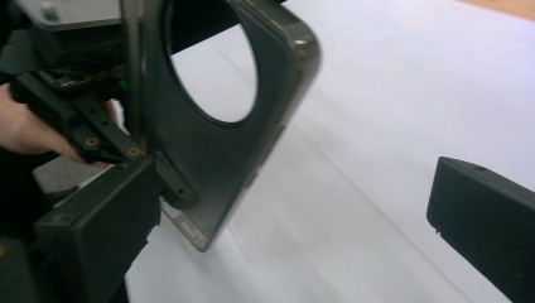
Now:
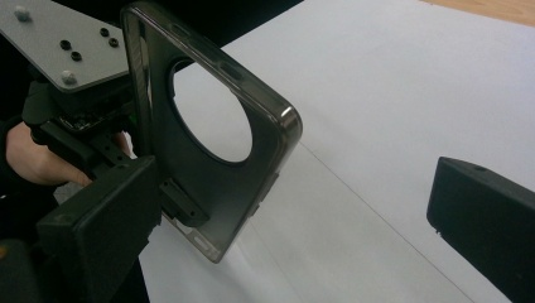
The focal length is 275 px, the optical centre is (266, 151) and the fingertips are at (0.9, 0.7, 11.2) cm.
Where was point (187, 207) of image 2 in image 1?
[175, 184]
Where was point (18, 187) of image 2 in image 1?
out of view
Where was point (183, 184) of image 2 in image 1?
[173, 158]
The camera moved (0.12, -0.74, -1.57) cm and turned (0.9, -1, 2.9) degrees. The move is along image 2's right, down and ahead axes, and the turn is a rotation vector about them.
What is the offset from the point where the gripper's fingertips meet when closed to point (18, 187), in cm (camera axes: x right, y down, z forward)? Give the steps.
Same point in image 1: out of view, so can't triangulate
Estimated depth ≈ 23.1 cm
Right of the camera ≈ -21.1 cm
Down from the camera ≈ 3.1 cm
Offset = (right, down, depth) - fingertips = (-21.1, 3.1, 23.1) - (0.9, 0.7, 11.2) = (-22.0, 2.4, 11.9) cm
Between the fingers? no
